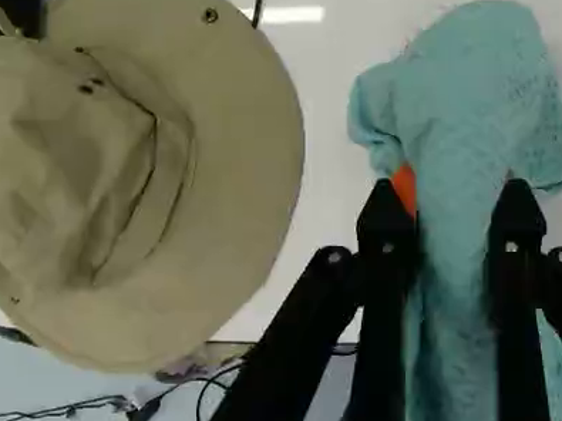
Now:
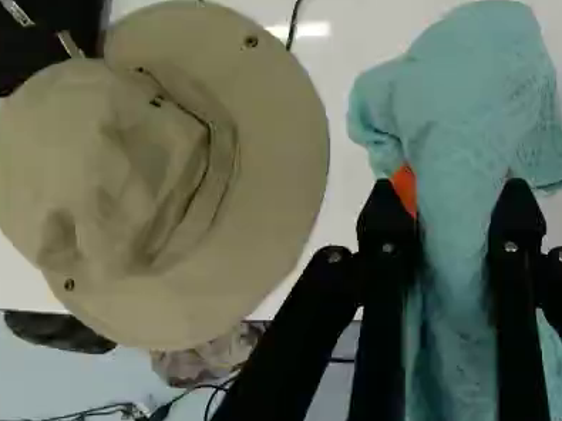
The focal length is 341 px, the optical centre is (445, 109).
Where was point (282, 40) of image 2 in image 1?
[247, 14]
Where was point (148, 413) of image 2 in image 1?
[139, 405]
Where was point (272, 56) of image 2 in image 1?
[234, 33]
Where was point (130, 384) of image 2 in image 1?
[120, 377]
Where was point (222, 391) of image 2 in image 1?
[216, 386]
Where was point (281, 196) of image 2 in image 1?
[246, 199]
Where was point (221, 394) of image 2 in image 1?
[216, 389]
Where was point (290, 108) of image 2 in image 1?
[257, 94]
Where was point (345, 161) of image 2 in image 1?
[322, 156]
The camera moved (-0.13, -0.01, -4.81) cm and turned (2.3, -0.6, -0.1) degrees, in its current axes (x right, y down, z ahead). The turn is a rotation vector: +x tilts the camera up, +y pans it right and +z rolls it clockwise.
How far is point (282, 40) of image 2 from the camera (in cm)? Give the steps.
Same point in image 1: (247, 14)
Lens distortion: small
Without the rotation = (247, 14) rotated by (-2.3, 0.6, 0.1) degrees = (254, 29)
Shift in x = 254 - 282 = -28 px
Pixels from centre = 254 - 445 = -191 px
Depth = (focal length * move right - pixels from centre * move ahead) / shift = (341 * (-0.13) - (-191) * (-4.81)) / (-28) = (-44.33 - 918.71) / (-28) = -963.04 / (-28) = 34.4 cm
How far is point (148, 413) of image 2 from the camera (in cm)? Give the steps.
Same point in image 1: (139, 405)
Lens distortion: too large to triangulate
Depth by eye ≈ 106.5 cm
